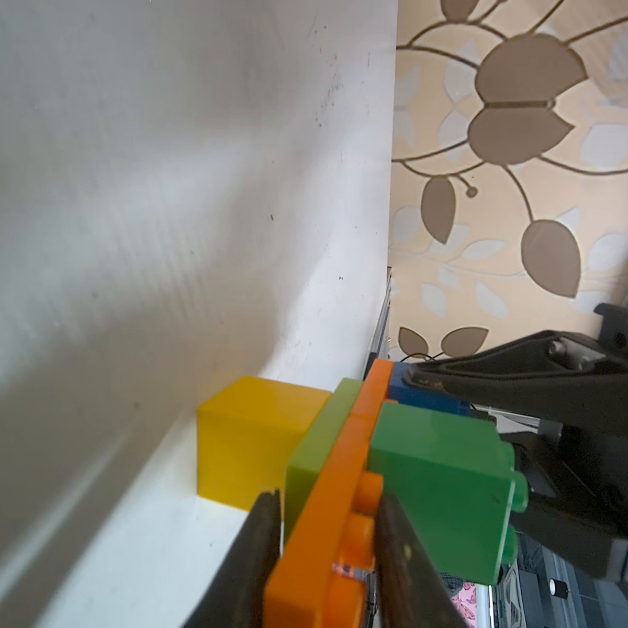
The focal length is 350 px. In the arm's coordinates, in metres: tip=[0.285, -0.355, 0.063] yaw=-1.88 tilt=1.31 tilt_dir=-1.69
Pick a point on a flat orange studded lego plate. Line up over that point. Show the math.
Flat orange studded lego plate: at (348, 451)
Spot straight below the gripper: (175, 477)
Gap right in the image ~ 0.005 m
Gap up in the image ~ 0.015 m
Image right, in the arm's axes = (cos(yaw), sin(yaw)) = (cos(-1.88), sin(-1.88)) = (-0.304, -0.953)
Image up, in the arm's axes = (-sin(yaw), cos(yaw)) = (0.953, -0.304)
Move = gap right * image right + gap up * image up = 0.005 * (-0.304, -0.953) + 0.015 * (0.953, -0.304) = (0.013, -0.009) m
Goal = tip + move = (0.285, -0.355) + (0.013, -0.009) = (0.298, -0.364) m
Length of the move = sqrt(0.013**2 + (-0.009)**2) = 0.016 m
Already lined up (within 0.02 m)? 0.016 < 0.02, so yes
